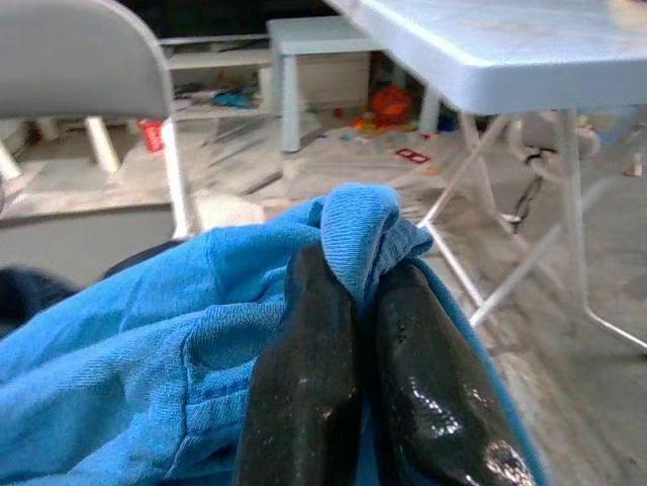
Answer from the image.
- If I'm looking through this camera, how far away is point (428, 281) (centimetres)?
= 8.3
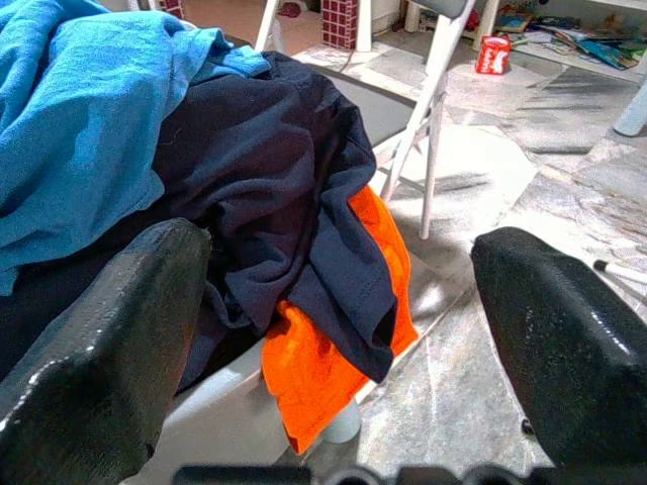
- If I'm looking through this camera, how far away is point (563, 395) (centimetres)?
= 6.8
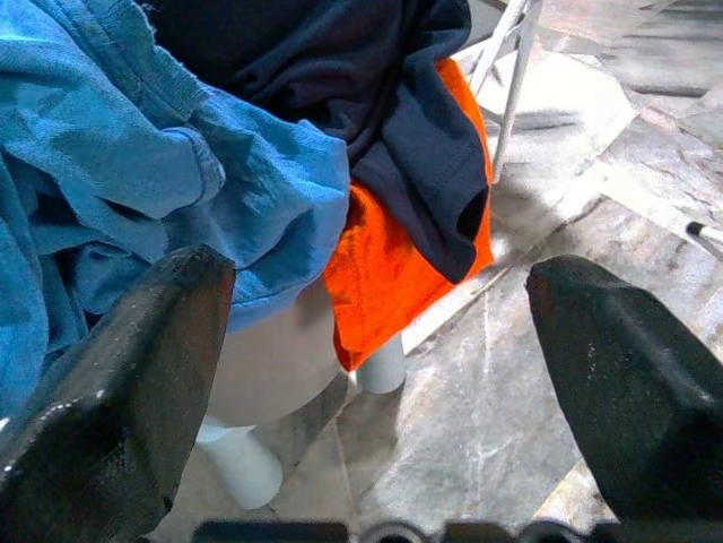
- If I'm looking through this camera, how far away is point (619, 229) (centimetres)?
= 96.8
